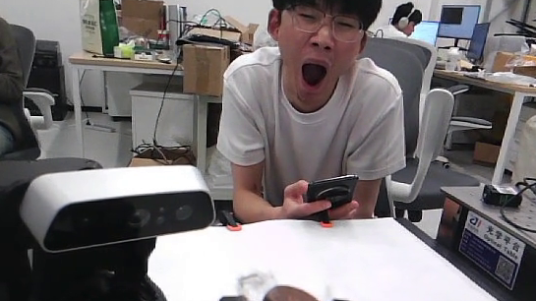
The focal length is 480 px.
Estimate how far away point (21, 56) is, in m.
1.86
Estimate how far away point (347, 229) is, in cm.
70.9
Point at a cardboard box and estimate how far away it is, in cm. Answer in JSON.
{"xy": [206, 62], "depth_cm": 180.3}
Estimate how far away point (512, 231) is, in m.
0.62
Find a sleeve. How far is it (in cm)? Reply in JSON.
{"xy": [240, 139], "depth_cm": 97.6}
